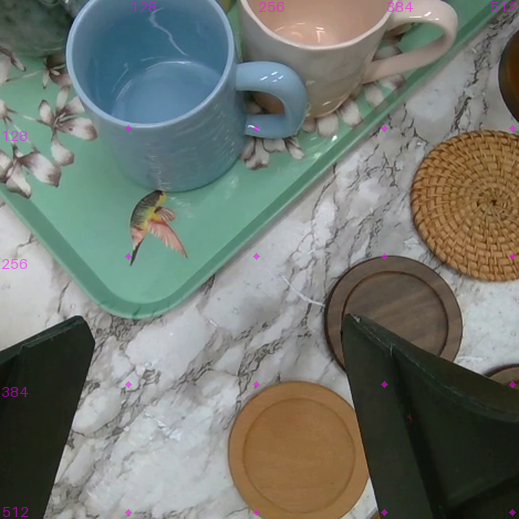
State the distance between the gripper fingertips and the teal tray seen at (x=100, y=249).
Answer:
17.9 centimeters
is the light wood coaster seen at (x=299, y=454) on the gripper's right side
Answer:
Yes
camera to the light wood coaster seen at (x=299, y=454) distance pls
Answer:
27.4 centimeters
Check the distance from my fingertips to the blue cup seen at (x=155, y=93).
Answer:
22.1 centimeters
